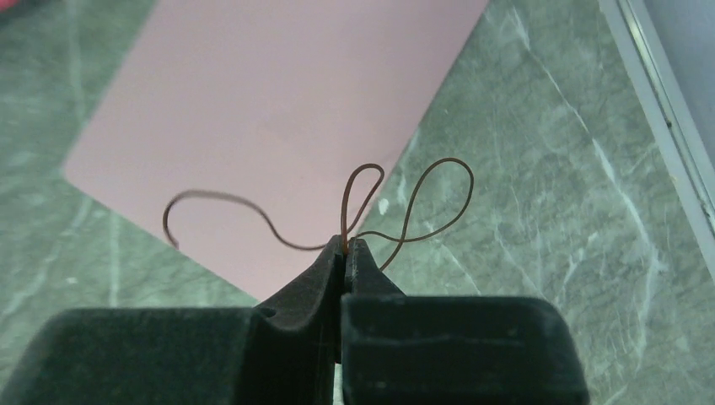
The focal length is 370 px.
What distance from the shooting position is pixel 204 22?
272mm

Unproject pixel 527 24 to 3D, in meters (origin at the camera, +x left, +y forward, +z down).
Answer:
(-0.117, 0.261, -0.127)

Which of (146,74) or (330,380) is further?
(146,74)

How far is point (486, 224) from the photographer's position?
258 mm

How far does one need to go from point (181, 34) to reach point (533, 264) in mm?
308

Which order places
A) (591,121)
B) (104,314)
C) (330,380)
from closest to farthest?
(104,314), (330,380), (591,121)

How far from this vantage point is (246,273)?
26.4 cm

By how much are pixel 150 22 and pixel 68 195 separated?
0.146m

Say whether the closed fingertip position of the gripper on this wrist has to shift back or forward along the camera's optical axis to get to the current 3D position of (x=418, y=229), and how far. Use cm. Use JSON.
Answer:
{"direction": "forward", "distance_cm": 11.2}

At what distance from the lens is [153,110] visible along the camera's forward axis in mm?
273

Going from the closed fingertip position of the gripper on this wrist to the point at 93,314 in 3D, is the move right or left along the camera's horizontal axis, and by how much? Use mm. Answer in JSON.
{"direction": "left", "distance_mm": 20}

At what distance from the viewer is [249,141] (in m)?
0.267

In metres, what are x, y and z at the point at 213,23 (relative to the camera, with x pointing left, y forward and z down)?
(0.113, 0.272, -0.133)

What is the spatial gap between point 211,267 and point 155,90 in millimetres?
139

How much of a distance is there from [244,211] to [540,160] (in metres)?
0.215

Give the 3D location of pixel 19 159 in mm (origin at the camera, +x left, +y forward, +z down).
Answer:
(265, 279, -31)

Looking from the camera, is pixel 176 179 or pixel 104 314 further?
pixel 176 179

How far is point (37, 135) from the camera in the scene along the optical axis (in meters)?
0.279

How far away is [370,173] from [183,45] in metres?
0.171

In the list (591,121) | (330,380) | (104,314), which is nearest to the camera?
(104,314)

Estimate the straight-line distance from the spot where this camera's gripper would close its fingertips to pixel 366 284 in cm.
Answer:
5.6

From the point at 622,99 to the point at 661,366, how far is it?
187mm

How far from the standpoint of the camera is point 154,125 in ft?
0.893

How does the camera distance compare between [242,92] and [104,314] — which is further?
[242,92]

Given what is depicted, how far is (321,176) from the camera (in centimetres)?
26.4

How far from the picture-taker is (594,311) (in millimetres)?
253

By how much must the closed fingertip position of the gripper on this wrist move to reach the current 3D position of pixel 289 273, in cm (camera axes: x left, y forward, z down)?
(4.8, 11.3, 3.4)
